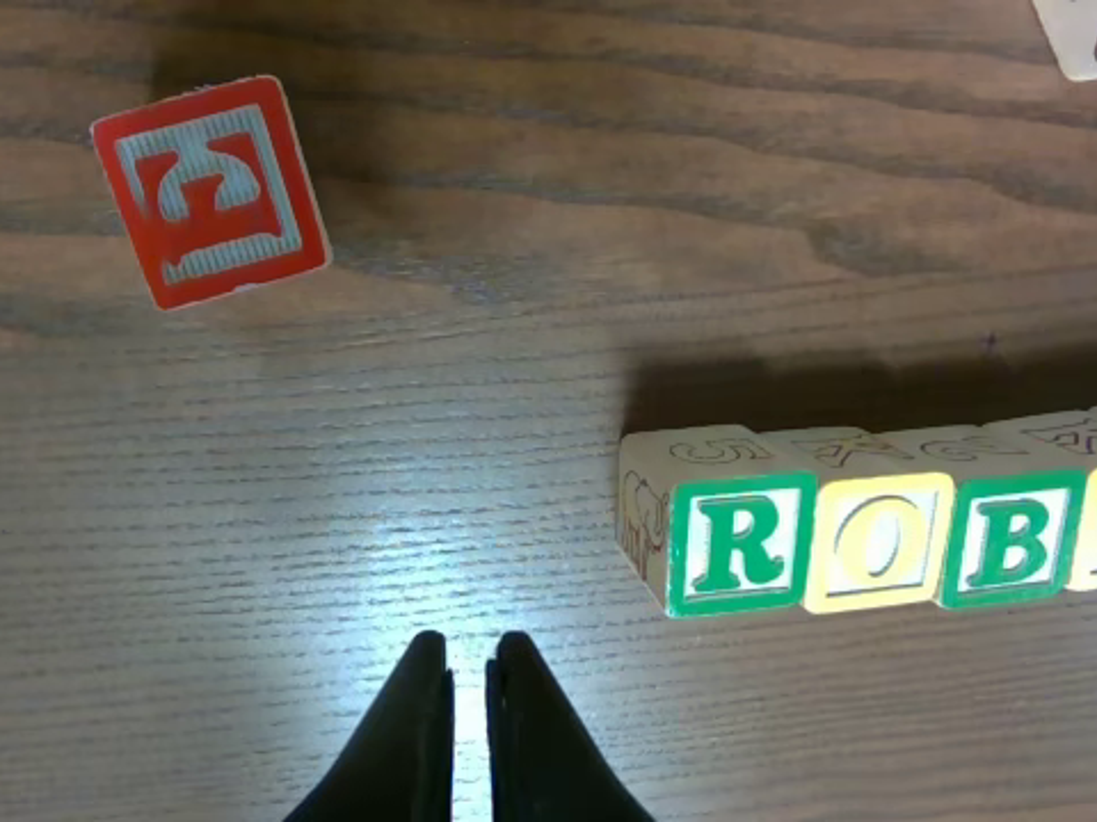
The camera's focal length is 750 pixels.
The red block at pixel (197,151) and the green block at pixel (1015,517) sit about 0.17m from each other.
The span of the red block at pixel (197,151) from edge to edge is 0.03m.
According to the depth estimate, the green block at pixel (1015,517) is 0.15m from the camera.
